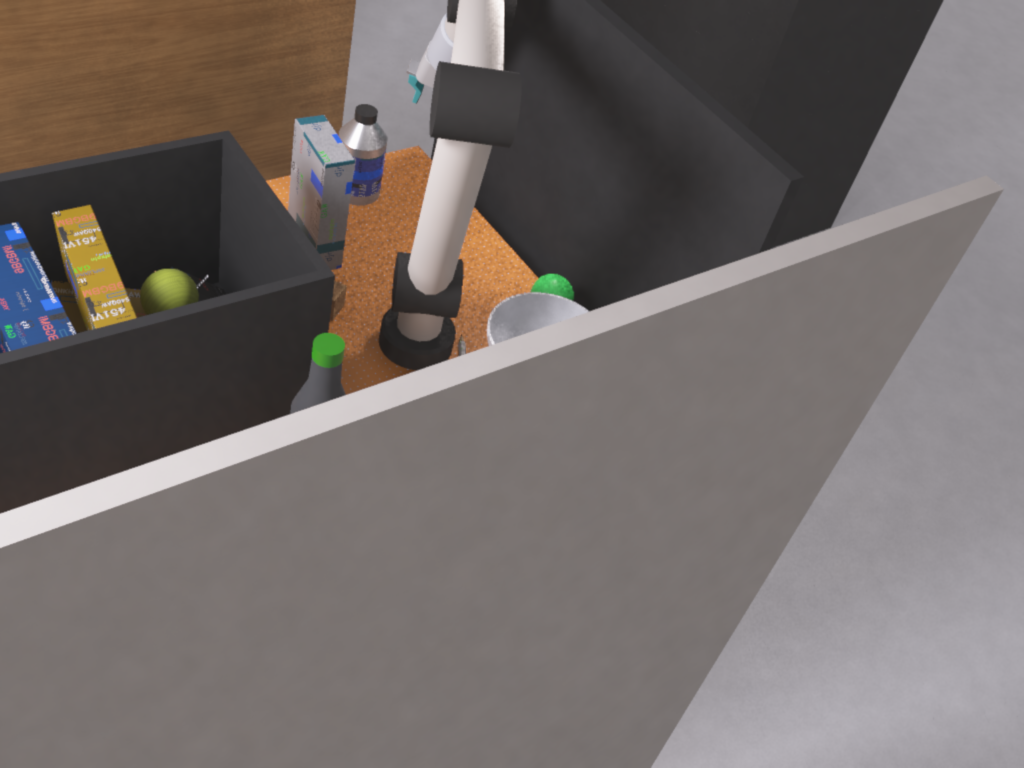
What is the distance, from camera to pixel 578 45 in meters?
1.460

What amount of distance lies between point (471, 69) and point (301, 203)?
47.5 centimetres

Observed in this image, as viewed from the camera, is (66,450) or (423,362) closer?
(66,450)

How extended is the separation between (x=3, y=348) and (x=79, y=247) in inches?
5.18

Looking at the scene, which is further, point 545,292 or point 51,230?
point 545,292

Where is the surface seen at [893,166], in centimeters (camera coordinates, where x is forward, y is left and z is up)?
(357.6, -114.2, 65.1)

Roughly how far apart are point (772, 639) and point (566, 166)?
1161mm

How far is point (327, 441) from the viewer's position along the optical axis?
0.696 metres

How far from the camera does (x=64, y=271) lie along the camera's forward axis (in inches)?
52.88

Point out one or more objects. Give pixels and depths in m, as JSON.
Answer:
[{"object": "box", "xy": [91, 269], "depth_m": 1.201}]

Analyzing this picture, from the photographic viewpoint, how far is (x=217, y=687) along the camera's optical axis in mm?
828

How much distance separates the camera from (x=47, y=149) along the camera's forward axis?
169.1 centimetres

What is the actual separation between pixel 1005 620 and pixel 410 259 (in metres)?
1.689

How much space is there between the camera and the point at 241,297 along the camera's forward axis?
3.839 feet

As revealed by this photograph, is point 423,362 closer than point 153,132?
Yes

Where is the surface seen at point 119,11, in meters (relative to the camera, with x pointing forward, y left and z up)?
(1.607, 0.528, 0.501)

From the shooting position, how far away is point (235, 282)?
143.8cm

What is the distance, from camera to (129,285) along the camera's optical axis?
4.631 ft
